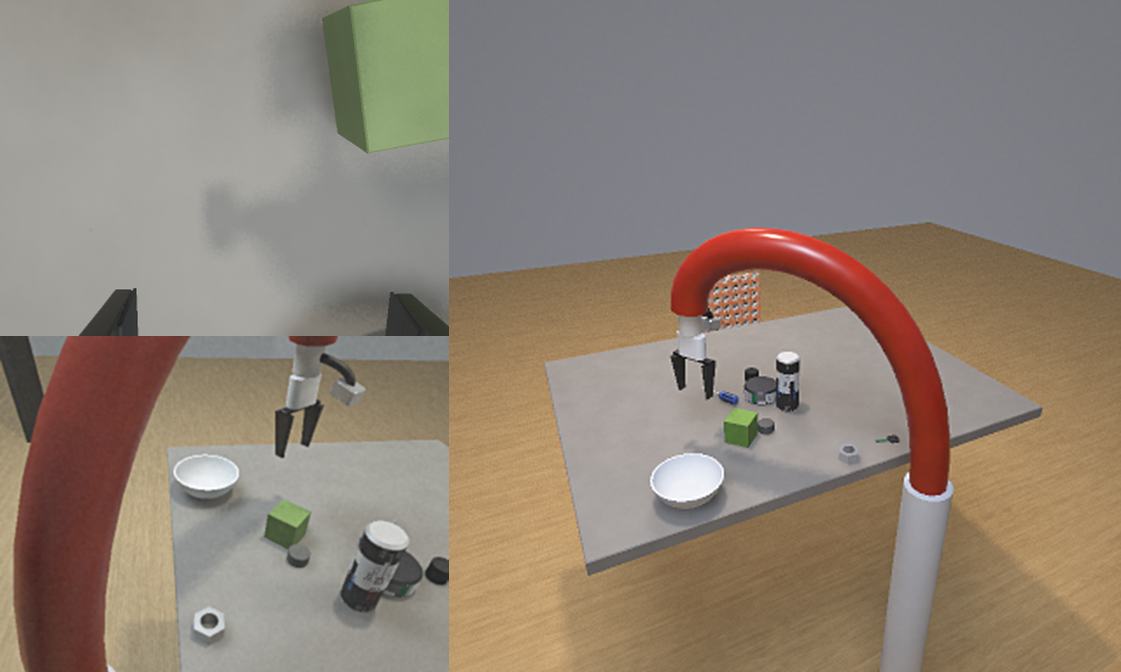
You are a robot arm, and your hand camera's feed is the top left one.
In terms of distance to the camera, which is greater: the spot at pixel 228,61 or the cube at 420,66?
The spot at pixel 228,61.
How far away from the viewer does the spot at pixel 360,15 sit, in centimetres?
About 17.2 cm.
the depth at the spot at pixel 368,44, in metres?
About 0.175 m.
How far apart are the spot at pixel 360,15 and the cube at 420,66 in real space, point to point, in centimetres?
About 2.9 cm.
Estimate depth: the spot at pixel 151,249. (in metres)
About 0.251 m.
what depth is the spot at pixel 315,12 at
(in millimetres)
About 225 mm.
